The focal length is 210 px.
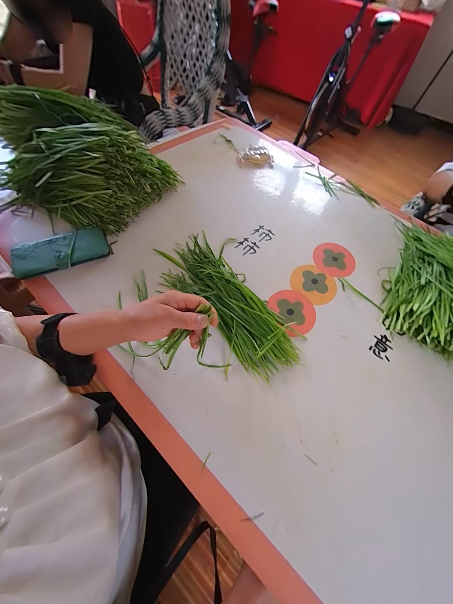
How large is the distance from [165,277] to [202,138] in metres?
0.534

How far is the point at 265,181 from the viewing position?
0.578m

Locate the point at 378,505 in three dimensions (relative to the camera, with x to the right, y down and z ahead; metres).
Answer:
(0.201, 0.269, 0.279)

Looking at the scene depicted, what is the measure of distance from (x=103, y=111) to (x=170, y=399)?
78.3 centimetres

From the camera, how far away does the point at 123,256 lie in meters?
0.433

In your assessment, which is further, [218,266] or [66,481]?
[218,266]

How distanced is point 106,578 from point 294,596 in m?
0.213

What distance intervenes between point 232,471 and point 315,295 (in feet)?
1.081

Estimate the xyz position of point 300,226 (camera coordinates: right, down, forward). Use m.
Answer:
(0.184, -0.187, 0.520)

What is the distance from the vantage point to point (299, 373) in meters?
0.351

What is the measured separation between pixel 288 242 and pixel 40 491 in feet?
1.735

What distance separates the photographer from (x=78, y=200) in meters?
0.411

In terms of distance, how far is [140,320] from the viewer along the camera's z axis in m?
0.265

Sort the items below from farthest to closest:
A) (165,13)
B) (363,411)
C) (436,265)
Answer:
1. (165,13)
2. (436,265)
3. (363,411)

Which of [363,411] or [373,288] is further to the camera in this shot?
[373,288]

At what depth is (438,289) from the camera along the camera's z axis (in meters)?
0.411

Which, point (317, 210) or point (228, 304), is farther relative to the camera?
point (317, 210)

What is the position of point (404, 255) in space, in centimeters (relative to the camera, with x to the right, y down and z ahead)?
(41.2, -10.7, 48.7)

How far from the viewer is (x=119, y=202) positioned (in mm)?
428

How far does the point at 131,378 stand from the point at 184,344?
9.5cm

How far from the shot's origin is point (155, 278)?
1.357 ft

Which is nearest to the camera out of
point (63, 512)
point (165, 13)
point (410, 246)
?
point (63, 512)

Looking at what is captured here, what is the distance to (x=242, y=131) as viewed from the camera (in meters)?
0.707
